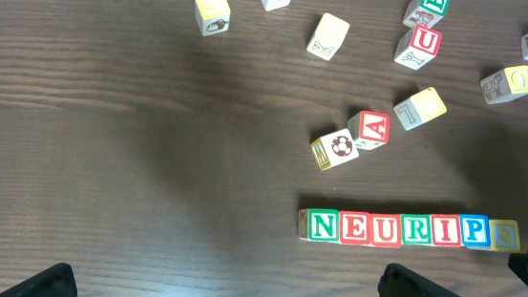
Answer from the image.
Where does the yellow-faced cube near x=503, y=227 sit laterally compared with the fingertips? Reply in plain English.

The lateral move that lines the hand up with the yellow-faced cube near x=503, y=227 is 10.6 inches to the right.

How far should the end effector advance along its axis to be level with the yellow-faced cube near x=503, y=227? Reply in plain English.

In the gripper's forward direction, the gap from the tips to the yellow-faced cube near x=503, y=227 measures 6.8 inches.

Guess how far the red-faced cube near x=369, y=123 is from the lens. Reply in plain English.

From where the picture was taken, the red-faced cube near x=369, y=123 is about 12.0 inches away.

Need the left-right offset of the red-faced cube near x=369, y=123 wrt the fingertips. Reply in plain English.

Relative to the jaws, the side-to-side position of the red-faced cube near x=369, y=123 is 5.6 inches to the right.

